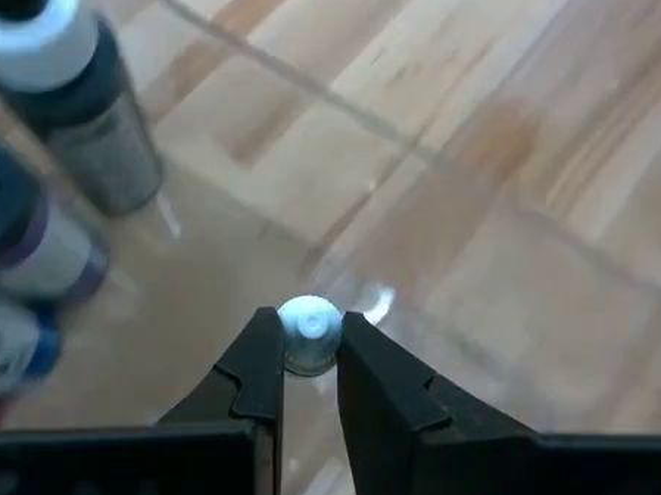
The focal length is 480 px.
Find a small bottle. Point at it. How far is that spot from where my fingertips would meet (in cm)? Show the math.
Where the fingertips would meet: at (323, 338), depth ≈ 11.0 cm
Small bottle: at (44, 43), depth ≈ 10.5 cm
Ahead = object depth − fingertip depth = 10.5 − 11.0 = -0.5 cm
Right of the fingertips ≈ -6.2 cm
Down from the fingertips ≈ -6.6 cm
Distance = √(ahead² + right² + down²) = √((-0.5)² + (-6.2)² + (-6.6)²) = 9.1 cm
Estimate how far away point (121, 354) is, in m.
0.18
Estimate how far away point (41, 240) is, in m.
0.13
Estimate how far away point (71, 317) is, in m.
0.18
